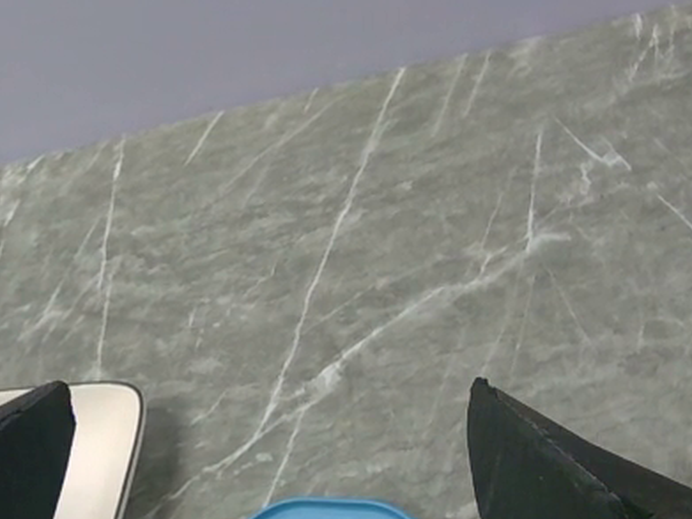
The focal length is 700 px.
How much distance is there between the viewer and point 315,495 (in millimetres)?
325

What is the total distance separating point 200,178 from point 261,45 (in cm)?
11.1

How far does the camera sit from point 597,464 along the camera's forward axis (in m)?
0.098

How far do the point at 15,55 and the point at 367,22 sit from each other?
284 millimetres

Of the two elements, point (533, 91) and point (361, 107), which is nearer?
point (533, 91)

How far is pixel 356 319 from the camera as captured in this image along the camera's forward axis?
39.0 centimetres

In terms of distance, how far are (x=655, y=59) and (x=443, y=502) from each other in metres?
0.322

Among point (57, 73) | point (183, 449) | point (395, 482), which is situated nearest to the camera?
point (395, 482)

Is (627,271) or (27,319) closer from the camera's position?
(627,271)

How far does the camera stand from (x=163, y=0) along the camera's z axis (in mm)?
517

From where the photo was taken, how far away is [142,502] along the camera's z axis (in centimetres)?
34.7

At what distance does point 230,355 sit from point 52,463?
0.269m

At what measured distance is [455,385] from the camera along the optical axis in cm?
34.6

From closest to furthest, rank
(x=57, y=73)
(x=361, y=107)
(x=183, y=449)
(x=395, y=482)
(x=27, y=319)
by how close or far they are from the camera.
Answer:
1. (x=395, y=482)
2. (x=183, y=449)
3. (x=27, y=319)
4. (x=361, y=107)
5. (x=57, y=73)

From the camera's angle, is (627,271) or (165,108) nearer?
(627,271)

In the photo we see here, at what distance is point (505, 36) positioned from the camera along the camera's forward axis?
0.523 m

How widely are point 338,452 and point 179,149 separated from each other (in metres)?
0.313

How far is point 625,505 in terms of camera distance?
8.3 cm

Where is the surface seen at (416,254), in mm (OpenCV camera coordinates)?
(40, -3, 411)

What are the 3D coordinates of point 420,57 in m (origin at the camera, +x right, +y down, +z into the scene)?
(0.054, -0.150, 0.538)

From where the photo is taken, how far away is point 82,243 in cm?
51.0

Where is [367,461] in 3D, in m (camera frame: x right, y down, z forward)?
(0.010, 0.097, 0.330)

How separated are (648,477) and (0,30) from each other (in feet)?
1.908
